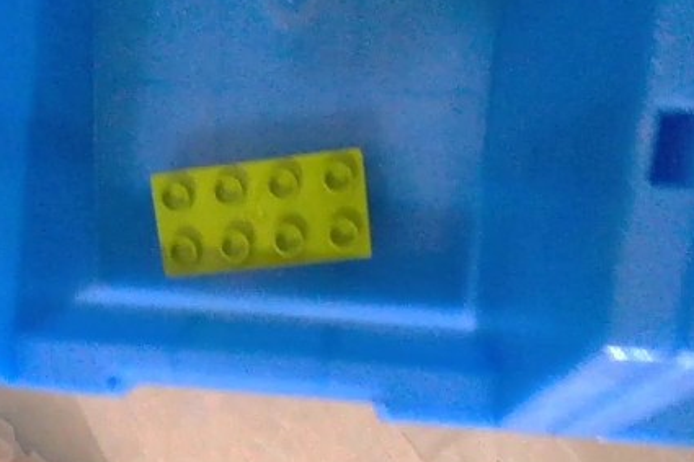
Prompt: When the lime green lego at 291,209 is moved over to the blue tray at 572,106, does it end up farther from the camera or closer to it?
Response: Closer.

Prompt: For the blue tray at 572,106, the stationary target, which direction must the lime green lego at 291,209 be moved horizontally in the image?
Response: Right.

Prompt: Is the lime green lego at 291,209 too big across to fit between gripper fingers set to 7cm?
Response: No.

